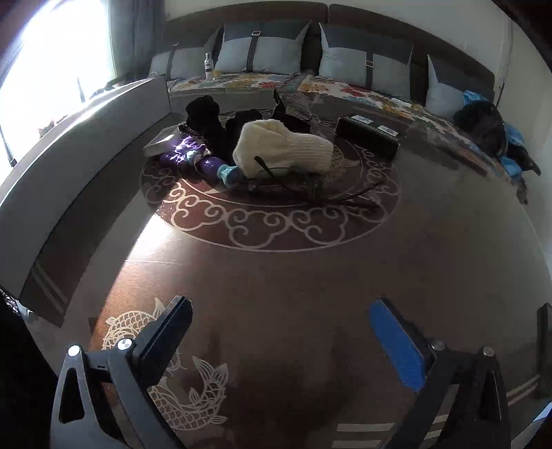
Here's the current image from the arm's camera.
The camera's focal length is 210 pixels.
Operator: Where along the depth axis is point (183, 232), counting from the camera? Give it in mm. Number only.
Robot: 175
Operator: Locate a small bottle and estimate the distance from the camera (mm).
Robot: (207, 66), 828 millimeters
Operator: Give the pixel coordinates of a black case.
Robot: (368, 134)
